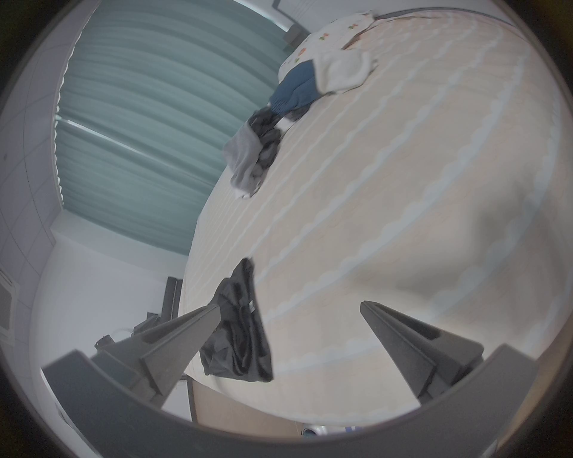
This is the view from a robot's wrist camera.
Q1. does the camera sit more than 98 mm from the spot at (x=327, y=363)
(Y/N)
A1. Y

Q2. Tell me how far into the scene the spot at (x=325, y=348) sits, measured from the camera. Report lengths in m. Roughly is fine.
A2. 0.14 m

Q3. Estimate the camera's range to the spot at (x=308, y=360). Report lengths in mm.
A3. 144 mm

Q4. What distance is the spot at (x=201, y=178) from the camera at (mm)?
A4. 1589 mm

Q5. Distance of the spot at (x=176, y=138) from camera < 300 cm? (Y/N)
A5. Y

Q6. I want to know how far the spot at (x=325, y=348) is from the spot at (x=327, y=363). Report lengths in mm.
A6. 17 mm

